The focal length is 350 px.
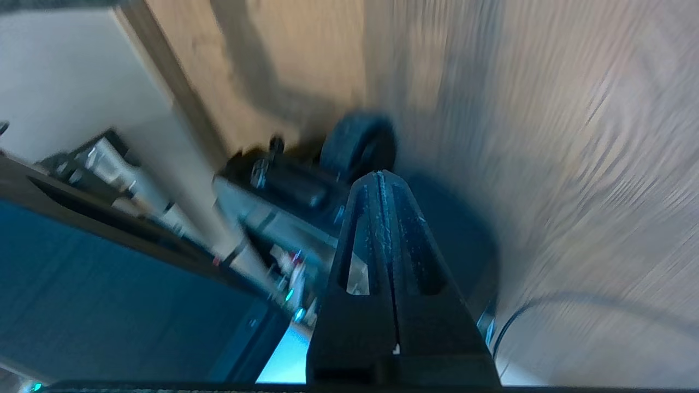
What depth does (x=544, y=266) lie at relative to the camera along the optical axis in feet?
1.820

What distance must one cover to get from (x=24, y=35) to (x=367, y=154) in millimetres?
682

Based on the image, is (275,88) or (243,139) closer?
(275,88)

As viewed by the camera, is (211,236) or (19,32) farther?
(211,236)

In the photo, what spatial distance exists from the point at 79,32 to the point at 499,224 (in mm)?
882

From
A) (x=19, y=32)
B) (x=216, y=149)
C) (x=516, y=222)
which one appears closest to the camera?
(x=516, y=222)

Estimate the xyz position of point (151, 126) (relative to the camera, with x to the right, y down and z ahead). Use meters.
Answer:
(-0.506, -0.188, 0.895)

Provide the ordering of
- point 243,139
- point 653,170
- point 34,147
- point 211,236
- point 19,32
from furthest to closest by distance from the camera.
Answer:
1. point 211,236
2. point 243,139
3. point 34,147
4. point 19,32
5. point 653,170

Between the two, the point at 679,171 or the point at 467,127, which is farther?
the point at 467,127

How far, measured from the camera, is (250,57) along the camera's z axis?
0.673m

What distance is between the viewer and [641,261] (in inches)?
17.26

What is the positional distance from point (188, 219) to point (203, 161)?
0.630 ft

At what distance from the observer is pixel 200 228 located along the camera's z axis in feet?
3.754

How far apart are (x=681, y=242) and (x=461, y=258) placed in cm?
24.5

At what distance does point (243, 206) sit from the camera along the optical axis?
1.625ft

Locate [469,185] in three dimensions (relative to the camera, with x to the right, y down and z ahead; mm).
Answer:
(185, -22, 543)

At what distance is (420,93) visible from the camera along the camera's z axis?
19.18 inches

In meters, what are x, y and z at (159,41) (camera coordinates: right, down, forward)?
(-0.443, -0.369, 0.812)

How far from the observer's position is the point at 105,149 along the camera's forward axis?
2.621ft

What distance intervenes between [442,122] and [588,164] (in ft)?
0.605

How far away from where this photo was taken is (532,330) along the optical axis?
2.280 ft

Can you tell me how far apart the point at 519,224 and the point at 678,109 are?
0.822 ft

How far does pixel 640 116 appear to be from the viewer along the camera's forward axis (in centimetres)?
33.7
